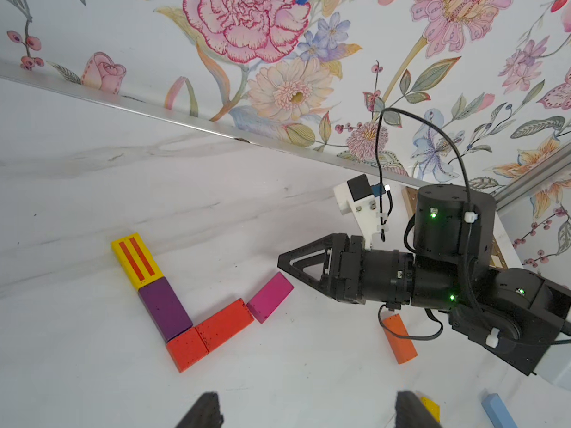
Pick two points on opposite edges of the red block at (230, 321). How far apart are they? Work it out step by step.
Actual size: about 5.7 cm
Opposite edges: (202, 340), (248, 310)
Apparent size = sqrt((248 - 202)^2 + (340 - 310)^2) = 55 px
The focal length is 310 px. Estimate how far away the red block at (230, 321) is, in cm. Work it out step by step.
Distance from the camera = focal length * actual size / apparent size = 310 * 5.7 / 55 = 32.1 cm
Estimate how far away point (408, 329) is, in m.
0.478
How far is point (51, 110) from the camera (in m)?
0.384
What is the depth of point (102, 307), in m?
0.311
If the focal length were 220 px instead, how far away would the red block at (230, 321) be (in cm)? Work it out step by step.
Distance from the camera = focal length * actual size / apparent size = 220 * 5.7 / 55 = 22.8 cm
